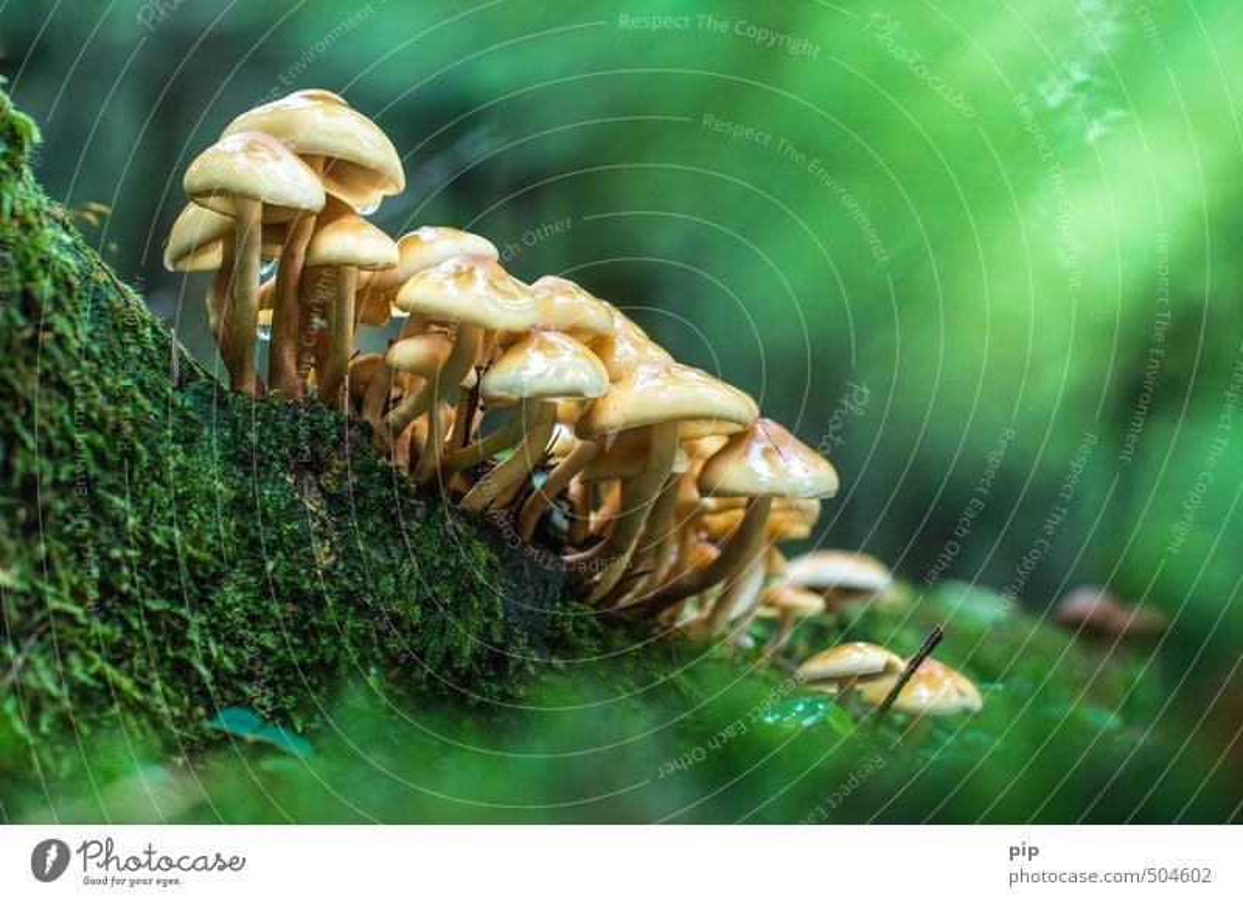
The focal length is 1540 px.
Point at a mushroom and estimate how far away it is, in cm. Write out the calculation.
Pixel: (341, 176)
Edge pixels: (282, 393), (334, 95)
Size in the image = sqrt((334 - 282)^2 + (393 - 95)^2) = 303 px
Physical size ≈ 7.8 cm
Depth = focal length * physical size / size in the image = 1540 * 7.8 / 303 = 39.6 cm
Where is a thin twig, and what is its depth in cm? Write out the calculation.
Pixel: (908, 673)
Edge pixels: (870, 726), (942, 625)
Size in the image = sqrt((942 - 870)^2 + (726 - 625)^2) = 124 px
Physical size ≈ 3.3 cm
Depth = focal length * physical size / size in the image = 1540 * 3.3 / 124 = 41.0 cm
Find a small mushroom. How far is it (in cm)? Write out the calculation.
Pixel: (250, 202)
Edge pixels: (241, 392), (257, 134)
Size in the image = sqrt((257 - 241)^2 + (392 - 134)^2) = 258 px
Physical size ≈ 6.2 cm
Depth = focal length * physical size / size in the image = 1540 * 6.2 / 258 = 37.0 cm
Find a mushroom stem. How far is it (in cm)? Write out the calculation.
Pixel: (244, 300)
Edge pixels: (238, 392), (249, 199)
Size in the image = sqrt((249 - 238)^2 + (392 - 199)^2) = 193 px
Physical size ≈ 5.0 cm
Depth = focal length * physical size / size in the image = 1540 * 5.0 / 193 = 39.9 cm
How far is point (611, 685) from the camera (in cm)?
42.1
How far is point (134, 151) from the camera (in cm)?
52.0
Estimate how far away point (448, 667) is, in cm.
39.1
